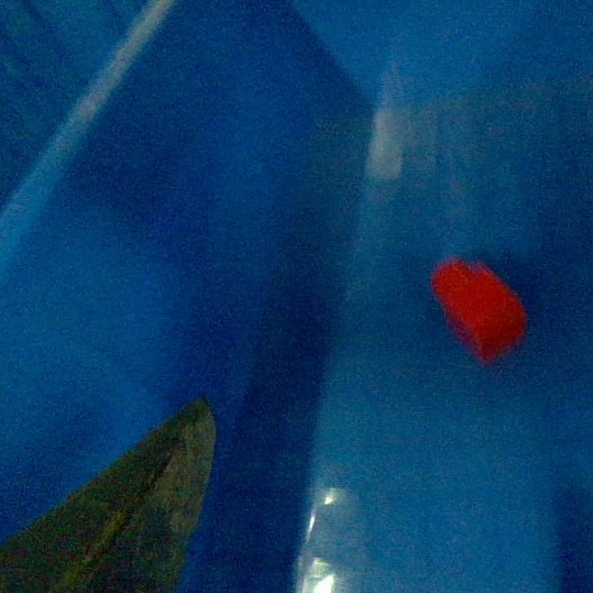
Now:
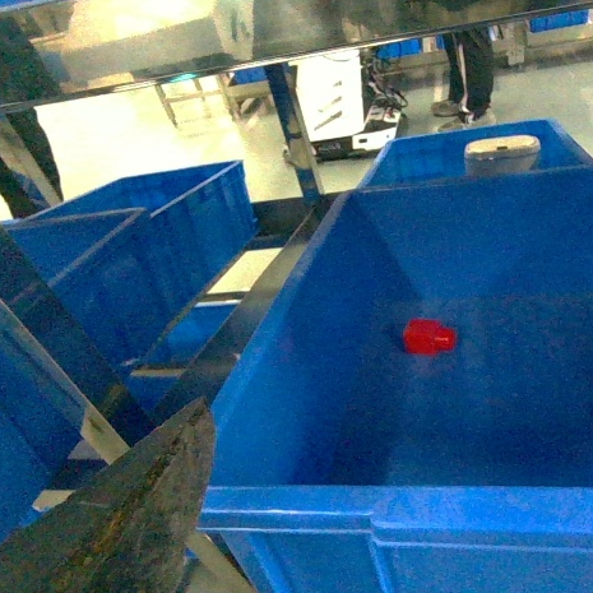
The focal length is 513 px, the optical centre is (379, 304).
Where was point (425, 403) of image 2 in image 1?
[380, 272]
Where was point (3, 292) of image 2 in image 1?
out of view
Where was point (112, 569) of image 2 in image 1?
on the gripper
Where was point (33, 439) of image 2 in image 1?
out of view
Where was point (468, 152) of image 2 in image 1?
out of view
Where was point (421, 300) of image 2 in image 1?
[374, 110]
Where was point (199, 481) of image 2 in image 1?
on the gripper
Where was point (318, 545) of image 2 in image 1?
out of view
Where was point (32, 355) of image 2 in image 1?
out of view
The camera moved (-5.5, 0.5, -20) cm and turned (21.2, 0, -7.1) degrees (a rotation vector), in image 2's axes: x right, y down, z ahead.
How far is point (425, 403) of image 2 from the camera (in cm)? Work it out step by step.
In image 1: (380, 272)
Lens distortion: small
Corrected for the turn = (380, 272) rotated by (-21.2, 0, 7.1) degrees = (372, 467)
Parallax in y = 467 - 403 = 64 px
Pixels from centre = 467 - 304 = 163 px
Depth = (focal length * move down - pixels from centre * move ahead) / parallax = (513 * 0.5 - 163 * (-20)) / 64 = (256.5 - (-3260)) / 64 = 3516.5 / 64 = 54.9 cm
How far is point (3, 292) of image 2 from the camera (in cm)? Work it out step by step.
In image 1: out of view, so can't triangulate
Depth by eye: about 36.4 cm
